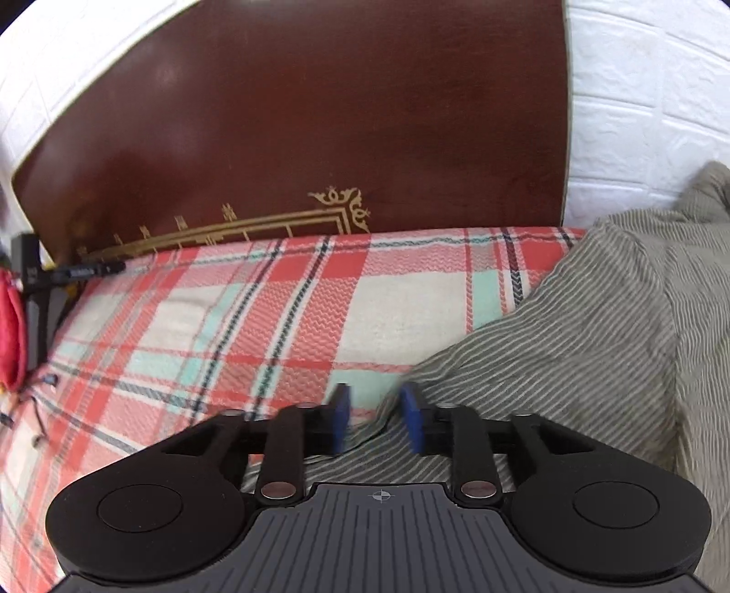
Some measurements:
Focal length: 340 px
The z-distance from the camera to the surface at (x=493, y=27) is 15.8 cm.
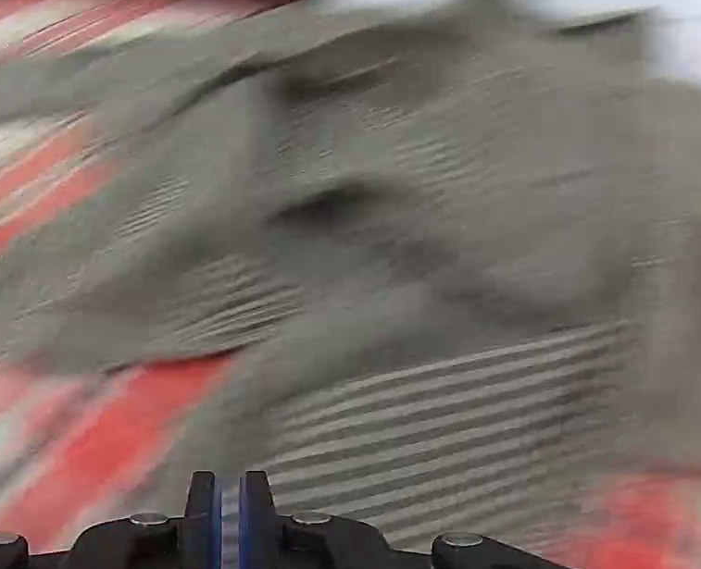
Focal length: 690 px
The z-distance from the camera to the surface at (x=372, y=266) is 32.2 cm.
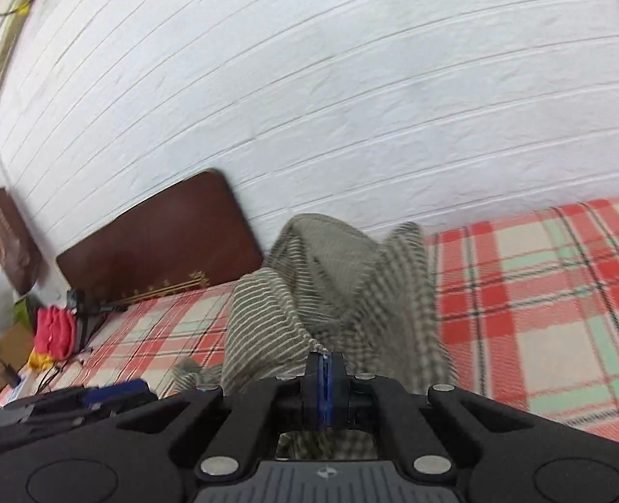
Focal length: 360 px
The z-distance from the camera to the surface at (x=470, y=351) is 33.0 cm.
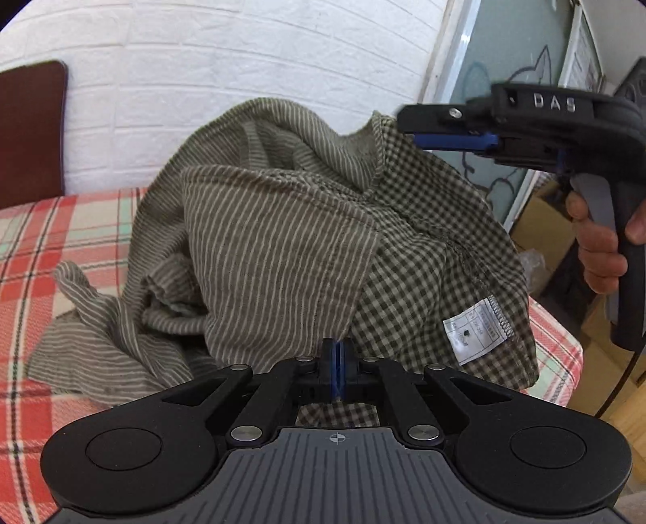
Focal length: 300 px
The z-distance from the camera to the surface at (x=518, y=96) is 9.7 cm.
